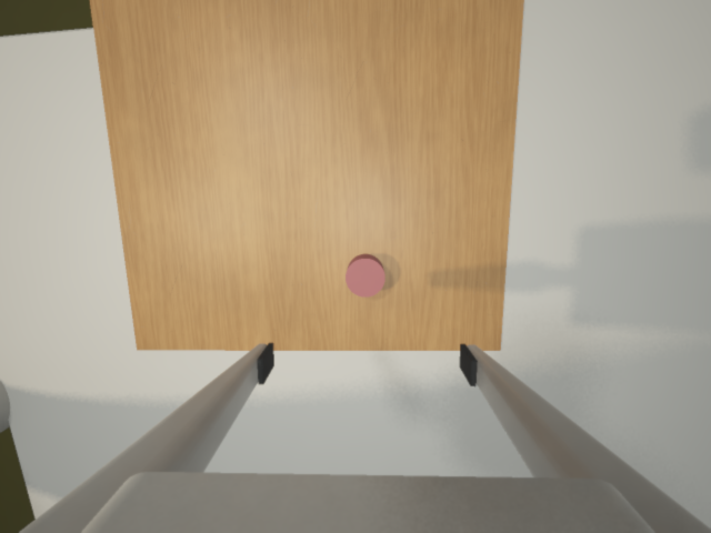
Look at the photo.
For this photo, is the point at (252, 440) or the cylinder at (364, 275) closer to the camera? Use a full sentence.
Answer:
Of the point at (252, 440) and the cylinder at (364, 275), the lower depth value goes to the cylinder at (364, 275).
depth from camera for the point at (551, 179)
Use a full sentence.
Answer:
From where the picture was taken, the point at (551, 179) is about 28.8 cm away.
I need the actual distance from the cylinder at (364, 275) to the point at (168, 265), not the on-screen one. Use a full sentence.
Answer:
Going straight from the cylinder at (364, 275) to the point at (168, 265) covers 17.0 cm.
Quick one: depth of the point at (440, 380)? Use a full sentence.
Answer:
In this image, the depth of the point at (440, 380) is roughly 32.4 cm.
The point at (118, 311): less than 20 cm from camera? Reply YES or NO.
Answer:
NO
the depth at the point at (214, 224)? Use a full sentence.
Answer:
Along the camera's viewing axis, the point at (214, 224) is 30.2 cm out.
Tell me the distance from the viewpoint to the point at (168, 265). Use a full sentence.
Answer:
Measured from the camera, the point at (168, 265) is 31.0 cm away.
